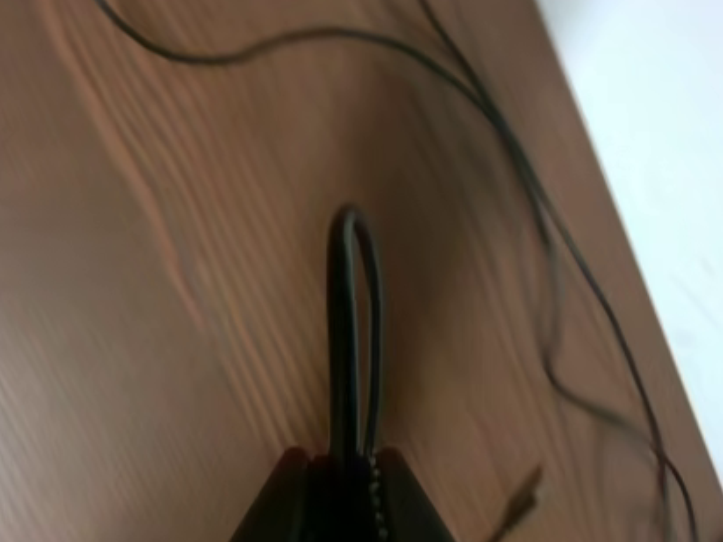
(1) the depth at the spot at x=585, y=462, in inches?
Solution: That's 18.4 in.
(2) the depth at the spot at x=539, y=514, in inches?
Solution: That's 17.5 in.
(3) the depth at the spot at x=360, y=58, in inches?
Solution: That's 15.7 in.
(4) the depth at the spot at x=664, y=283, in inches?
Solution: That's 19.2 in.
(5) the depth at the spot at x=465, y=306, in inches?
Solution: That's 16.7 in.
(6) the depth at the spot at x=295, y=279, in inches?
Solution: That's 14.6 in.
